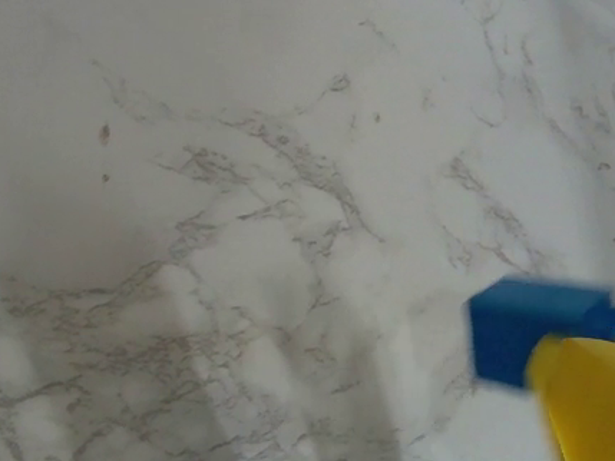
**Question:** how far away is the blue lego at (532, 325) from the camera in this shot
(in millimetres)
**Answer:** about 189 millimetres

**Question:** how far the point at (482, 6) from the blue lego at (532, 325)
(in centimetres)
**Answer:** about 21.6 centimetres

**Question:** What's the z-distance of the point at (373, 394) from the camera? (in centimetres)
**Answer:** about 27.0 centimetres

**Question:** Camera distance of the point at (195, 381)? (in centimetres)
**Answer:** about 21.9 centimetres

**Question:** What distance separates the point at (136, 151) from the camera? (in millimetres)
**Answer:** about 208 millimetres

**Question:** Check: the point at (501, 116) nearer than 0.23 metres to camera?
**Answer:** no

